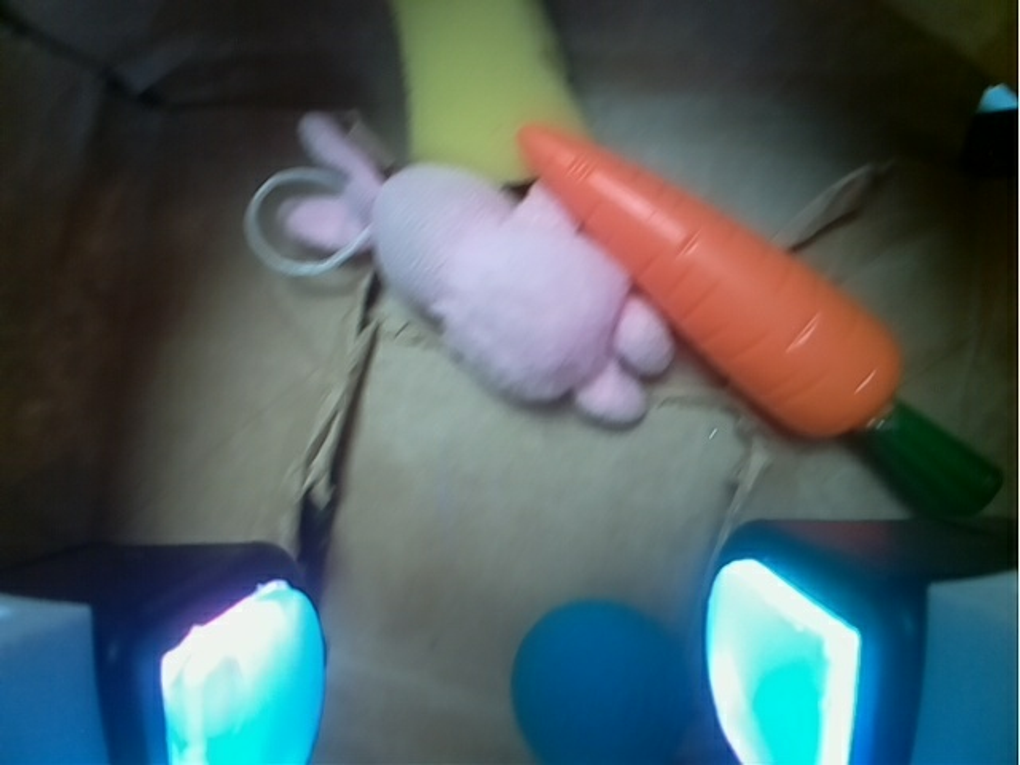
1. The orange carrot at pixel (710, 303) — how wide is it in reality?
Around 0.024 meters, I'd say.
2. dist the orange carrot at pixel (710, 303) to the blue ball at pixel (601, 682)?
Looks like 0.084 meters.
3. From this vantage point, how far off is the pink plush toy at pixel (502, 294)?
Depth: 0.112 meters.
